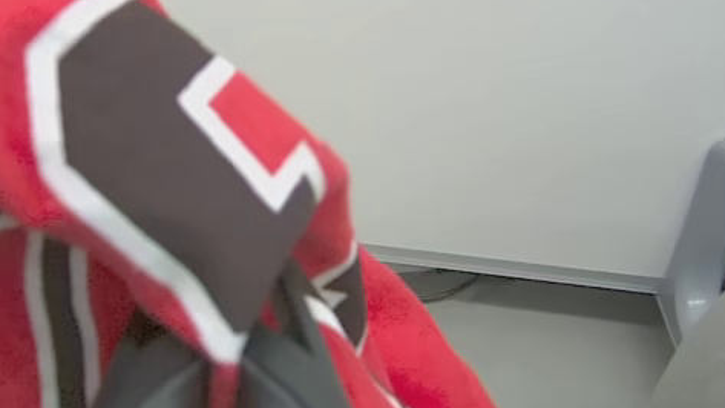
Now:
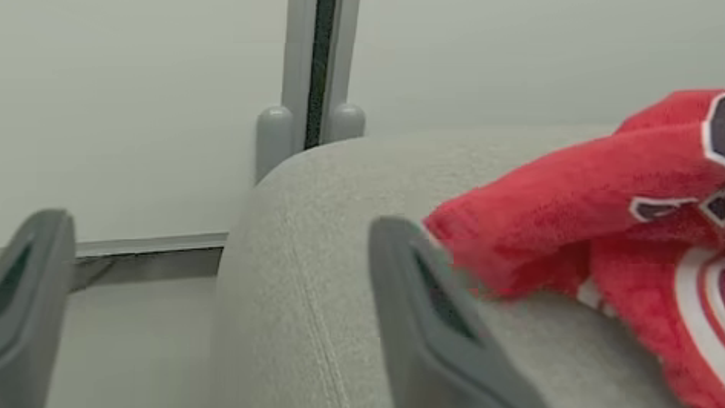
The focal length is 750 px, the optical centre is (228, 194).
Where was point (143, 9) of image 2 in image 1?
[596, 3]
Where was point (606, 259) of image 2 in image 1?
out of view
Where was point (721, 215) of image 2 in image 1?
out of view
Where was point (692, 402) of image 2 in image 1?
out of view
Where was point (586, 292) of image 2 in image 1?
out of view
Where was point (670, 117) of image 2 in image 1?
out of view
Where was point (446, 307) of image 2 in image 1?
on the gripper
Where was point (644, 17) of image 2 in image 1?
out of view
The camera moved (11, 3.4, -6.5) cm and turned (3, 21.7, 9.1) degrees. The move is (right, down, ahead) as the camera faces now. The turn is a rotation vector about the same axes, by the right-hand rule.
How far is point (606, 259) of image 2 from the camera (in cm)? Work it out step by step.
In image 1: out of view, so can't triangulate
Depth by eye ≈ 30.5 cm
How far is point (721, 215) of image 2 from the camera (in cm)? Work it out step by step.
In image 1: out of view, so can't triangulate
Depth by eye ≈ 28.1 cm
